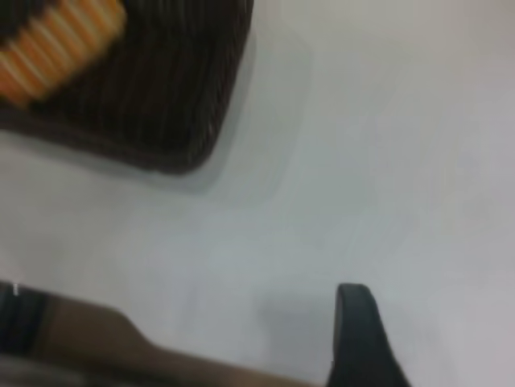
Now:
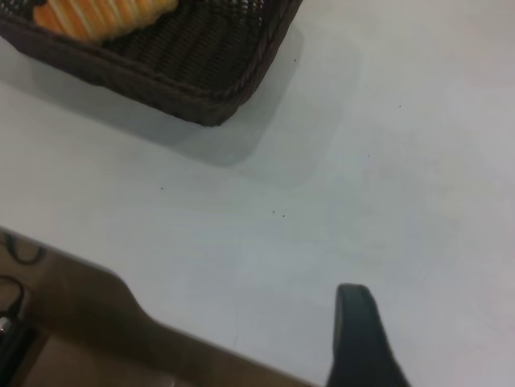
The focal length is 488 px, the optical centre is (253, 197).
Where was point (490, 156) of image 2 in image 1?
[434, 150]
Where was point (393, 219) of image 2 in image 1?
[349, 225]
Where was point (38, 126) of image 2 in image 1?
[20, 181]
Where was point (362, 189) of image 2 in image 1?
[321, 200]
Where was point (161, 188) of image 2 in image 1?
[143, 225]
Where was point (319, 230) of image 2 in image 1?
[286, 245]
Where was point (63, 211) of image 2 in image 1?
[62, 260]
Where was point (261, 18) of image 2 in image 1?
[210, 38]
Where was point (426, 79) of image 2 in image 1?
[373, 77]
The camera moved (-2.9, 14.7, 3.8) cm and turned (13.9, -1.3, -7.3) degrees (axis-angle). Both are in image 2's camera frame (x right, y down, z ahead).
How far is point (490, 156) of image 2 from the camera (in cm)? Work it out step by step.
In image 1: (434, 150)
Lens distortion: small
With the camera's turn undone = (434, 150) rotated by (-13.9, 1.3, 7.3) degrees = (446, 294)
Shift in y = 294 - 156 = 138 px
Pixels from centre = 294 - 197 = 97 px
Depth = (focal length · move down - pixels from centre · move ahead) / shift = (488 · 14.7 - 97 · 3.8) / 138 = (7173.6 - 368.6) / 138 = 6805 / 138 = 49.3 cm
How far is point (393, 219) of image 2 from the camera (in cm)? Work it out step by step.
In image 1: (349, 225)
Lens distortion: small
With the camera's turn undone = (349, 225) rotated by (-13.9, 1.3, 7.3) degrees = (353, 362)
Shift in y = 362 - 219 = 143 px
Pixels from centre = 362 - 197 = 165 px
Depth = (focal length · move down - pixels from centre · move ahead) / shift = (488 · 14.7 - 165 · 3.8) / 143 = (7173.6 - 627) / 143 = 6546.6 / 143 = 45.8 cm
